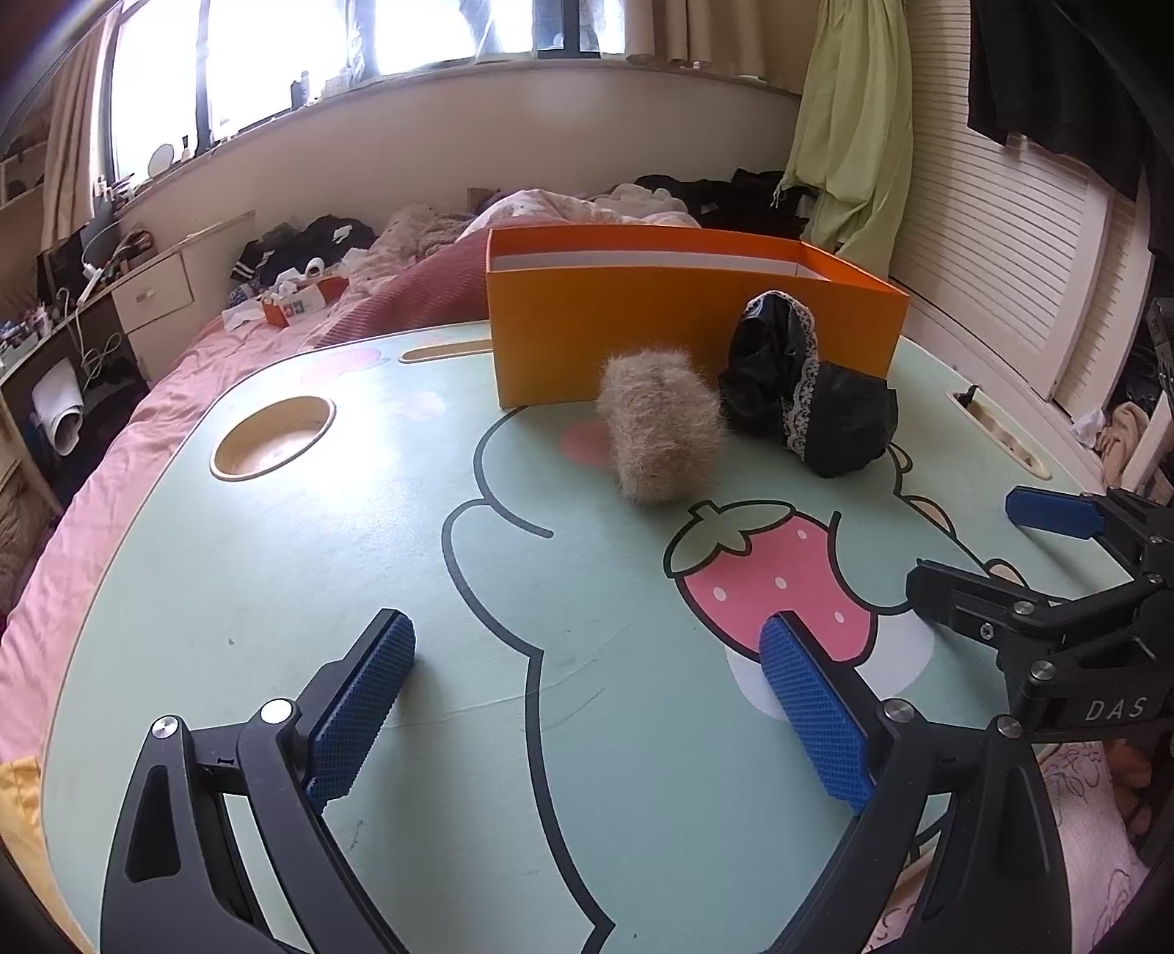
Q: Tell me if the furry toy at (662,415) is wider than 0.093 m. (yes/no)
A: No.
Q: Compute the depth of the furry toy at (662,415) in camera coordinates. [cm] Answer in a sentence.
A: Measured from the camera, the furry toy at (662,415) is 14.4 cm away.
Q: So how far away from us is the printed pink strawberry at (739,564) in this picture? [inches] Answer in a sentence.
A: In camera coordinates, the printed pink strawberry at (739,564) has a depth of 5.6 in.
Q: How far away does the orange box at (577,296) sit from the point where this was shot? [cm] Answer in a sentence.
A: The z-distance from the camera to the orange box at (577,296) is 17.5 cm.
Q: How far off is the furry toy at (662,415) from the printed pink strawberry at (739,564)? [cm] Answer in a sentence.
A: A string stretched from the printed pink strawberry at (739,564) to the furry toy at (662,415) would measure 5.5 cm.
